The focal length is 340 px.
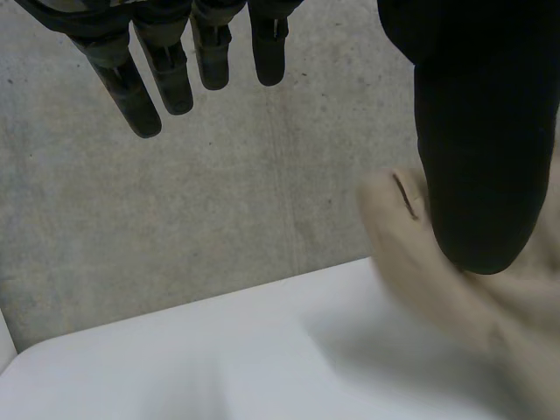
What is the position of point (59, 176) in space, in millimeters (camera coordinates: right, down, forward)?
(-401, -66, 618)

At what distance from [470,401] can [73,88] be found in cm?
77.8

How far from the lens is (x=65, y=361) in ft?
1.95

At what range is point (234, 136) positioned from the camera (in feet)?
2.26

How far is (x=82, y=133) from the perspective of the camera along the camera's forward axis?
0.61 meters

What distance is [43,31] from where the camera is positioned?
57.1 centimetres

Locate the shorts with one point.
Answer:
[456,280]

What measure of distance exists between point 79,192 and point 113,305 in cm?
23.3

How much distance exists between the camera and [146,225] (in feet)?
2.21

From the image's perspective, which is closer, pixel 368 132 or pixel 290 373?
pixel 290 373

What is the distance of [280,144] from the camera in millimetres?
716

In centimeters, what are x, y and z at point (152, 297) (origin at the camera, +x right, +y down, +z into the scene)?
(-26.3, 17.5, 70.2)

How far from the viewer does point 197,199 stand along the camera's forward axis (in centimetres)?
69.1

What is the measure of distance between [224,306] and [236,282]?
6.6cm

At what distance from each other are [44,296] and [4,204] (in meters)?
0.18

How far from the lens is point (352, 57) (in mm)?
722
